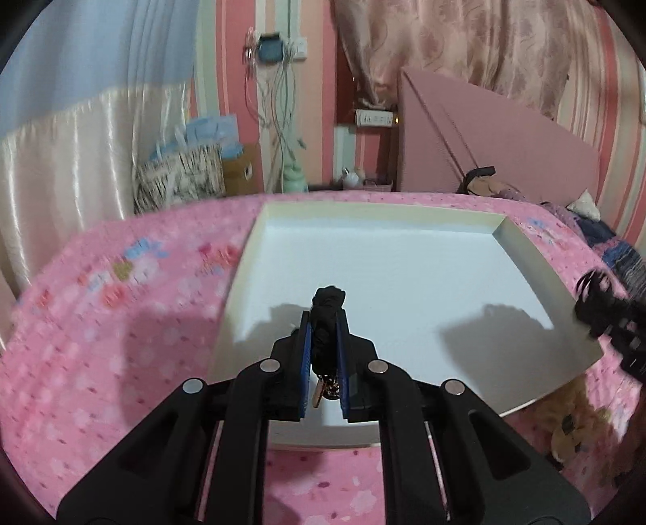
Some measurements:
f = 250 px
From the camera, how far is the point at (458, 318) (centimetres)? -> 19.1
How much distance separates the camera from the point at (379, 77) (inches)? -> 30.3
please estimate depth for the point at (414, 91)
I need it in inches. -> 28.1
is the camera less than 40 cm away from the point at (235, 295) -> yep
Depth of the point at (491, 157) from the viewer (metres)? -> 0.854
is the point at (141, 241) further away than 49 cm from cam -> nope
